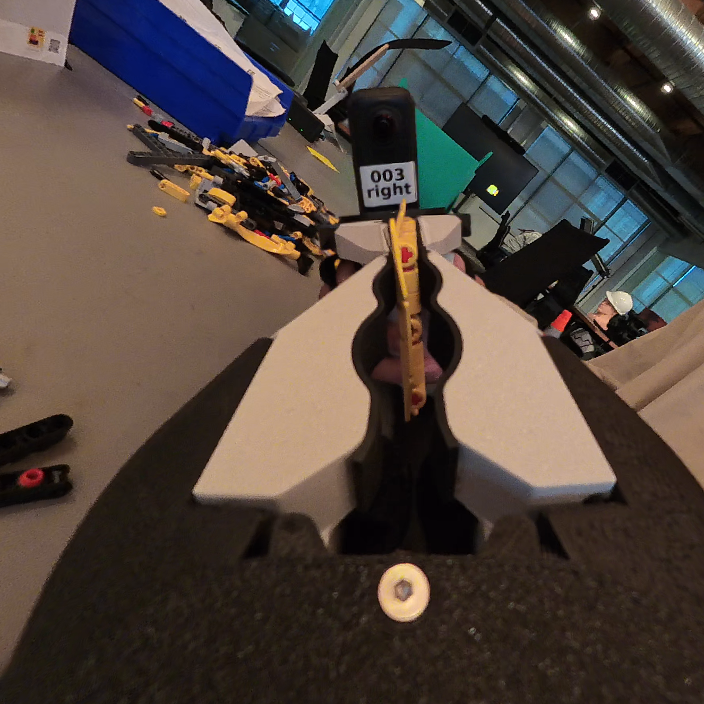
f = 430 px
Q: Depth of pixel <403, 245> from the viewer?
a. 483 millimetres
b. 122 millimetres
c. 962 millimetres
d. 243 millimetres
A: b
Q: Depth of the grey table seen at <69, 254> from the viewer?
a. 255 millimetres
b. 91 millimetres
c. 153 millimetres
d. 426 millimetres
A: a
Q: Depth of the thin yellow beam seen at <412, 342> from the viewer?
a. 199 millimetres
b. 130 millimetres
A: b
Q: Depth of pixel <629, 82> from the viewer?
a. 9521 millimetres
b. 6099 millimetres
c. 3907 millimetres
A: c
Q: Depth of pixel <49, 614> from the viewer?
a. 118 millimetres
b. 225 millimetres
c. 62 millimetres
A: c
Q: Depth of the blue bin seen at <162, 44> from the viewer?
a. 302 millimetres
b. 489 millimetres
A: b
